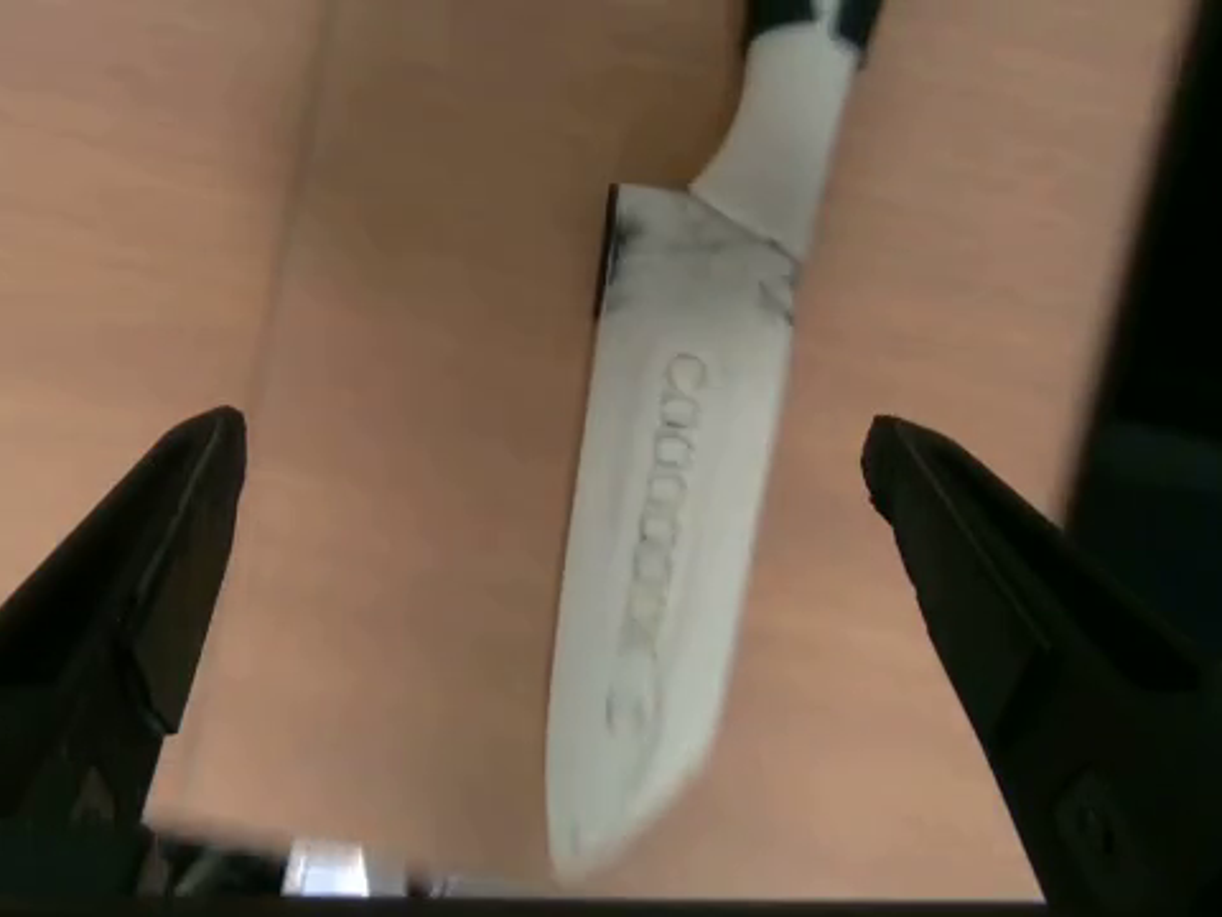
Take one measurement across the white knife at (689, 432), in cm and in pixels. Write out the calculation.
Actual span ≈ 4.5 cm
Opposite edges: (586, 410), (772, 450)
Span in the image = √((772 − 586)² + (450 − 410)²) = 190 px
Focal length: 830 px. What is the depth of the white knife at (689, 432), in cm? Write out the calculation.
Distance from the camera = focal length × actual span ÷ span in the image = 830 × 4.5 ÷ 190 = 19.7 cm
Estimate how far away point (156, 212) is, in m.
0.201
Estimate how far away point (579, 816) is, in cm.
19.4
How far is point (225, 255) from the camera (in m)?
0.201
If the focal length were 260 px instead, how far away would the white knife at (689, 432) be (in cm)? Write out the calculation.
Distance from the camera = focal length × actual span ÷ span in the image = 260 × 4.5 ÷ 190 = 6.2 cm
